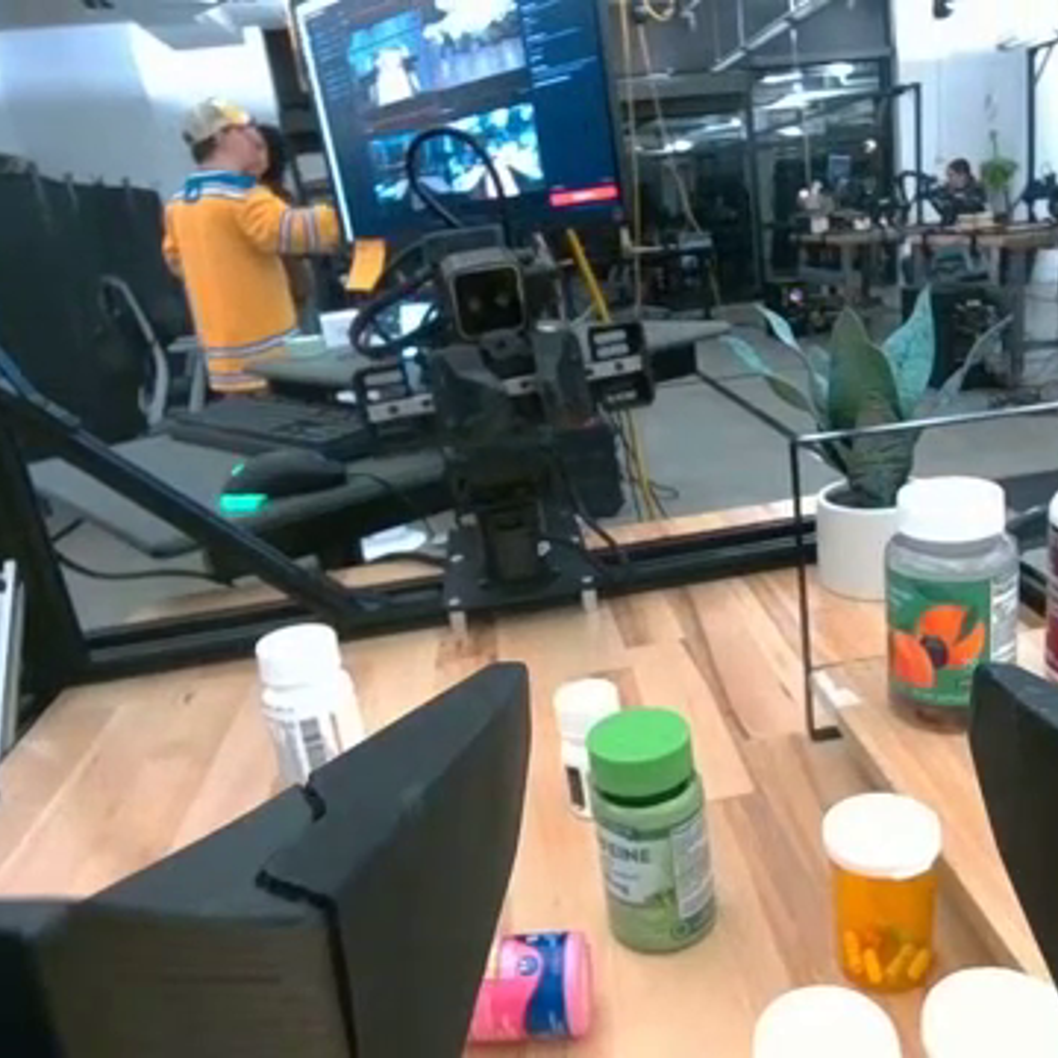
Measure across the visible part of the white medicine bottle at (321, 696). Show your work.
Real size ≈ 4.8 cm
Edges: (266, 713), (353, 687)
Size in pixels = √((353 − 266)² + (713 − 687)²) = 91 px
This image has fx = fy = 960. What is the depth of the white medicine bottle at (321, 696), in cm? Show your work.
Depth = focal length × real size / size in pixels = 960 × 4.8 / 91 = 50.6 cm
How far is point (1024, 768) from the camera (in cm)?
9.4
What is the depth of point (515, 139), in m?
1.154
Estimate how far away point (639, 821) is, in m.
0.387
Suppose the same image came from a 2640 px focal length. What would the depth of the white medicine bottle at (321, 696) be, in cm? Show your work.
Depth = focal length × real size / size in pixels = 2640 × 4.8 / 91 = 139.3 cm
